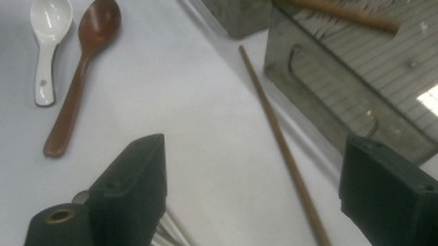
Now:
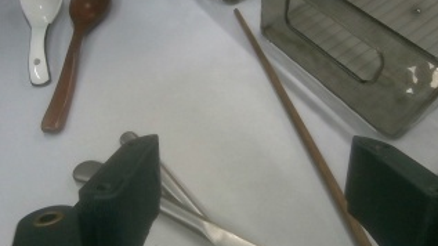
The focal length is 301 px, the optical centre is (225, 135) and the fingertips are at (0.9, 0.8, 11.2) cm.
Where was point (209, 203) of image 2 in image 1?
[203, 244]
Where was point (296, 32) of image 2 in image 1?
[297, 79]
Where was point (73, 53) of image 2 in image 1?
[80, 77]
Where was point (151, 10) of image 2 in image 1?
[158, 37]
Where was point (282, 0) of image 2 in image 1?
[287, 49]
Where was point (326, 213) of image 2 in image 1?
out of view
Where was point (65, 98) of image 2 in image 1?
[69, 124]
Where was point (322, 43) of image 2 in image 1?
[319, 90]
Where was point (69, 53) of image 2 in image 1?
[76, 77]
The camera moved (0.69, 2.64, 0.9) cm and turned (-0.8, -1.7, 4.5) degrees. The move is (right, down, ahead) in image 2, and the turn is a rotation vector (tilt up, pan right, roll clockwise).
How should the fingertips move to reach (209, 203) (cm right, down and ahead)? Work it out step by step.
Same point in image 1: (203, 244)
Lens distortion: small
With the camera's turn undone = (203, 244) rotated by (0.8, 1.7, -4.5) degrees = (220, 240)
Shift in y = 240 - 203 = 37 px
Pixels from centre = 240 - 135 = 105 px
Depth = (focal length * move down - pixels from centre * move ahead) / shift = (301 * 2.64 - 105 * 0.9) / 37 = (794.64 - 94.5) / 37 = 700.14 / 37 = 18.9 cm
Right of the camera = (x - centre x) * depth / focal length = (209 - 225) * 18.9 / 301 = -1.0 cm
Down from the camera = (y - centre y) * depth / focal length = (203 - 135) * 18.9 / 301 = 4.3 cm
Offset = (right, down, depth) - fingertips = (-1.0, 4.3, 18.9) - (0.9, 0.8, 11.2) = (-1.9, 3.5, 7.7) cm
Between the fingers? no
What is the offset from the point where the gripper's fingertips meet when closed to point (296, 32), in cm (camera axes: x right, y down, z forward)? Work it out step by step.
Same point in image 1: (297, 79)
Lens distortion: small
With the camera's turn undone = (297, 79) rotated by (0.8, 1.7, -4.5) degrees = (302, 68)
Shift in y = 68 - 32 = 36 px
Pixels from centre = 68 - 135 = -67 px
Depth = (focal length * move down - pixels from centre * move ahead) / shift = (301 * 2.64 - (-67) * 0.9) / 36 = (794.64 - (-60.3)) / 36 = 854.94 / 36 = 23.7 cm
Right of the camera = (x - centre x) * depth / focal length = (296 - 225) * 23.7 / 301 = 5.6 cm
Down from the camera = (y - centre y) * depth / focal length = (32 - 135) * 23.7 / 301 = -8.1 cm
Offset = (right, down, depth) - fingertips = (5.6, -8.1, 23.7) - (0.9, 0.8, 11.2) = (4.7, -8.9, 12.5) cm
Between the fingers? no
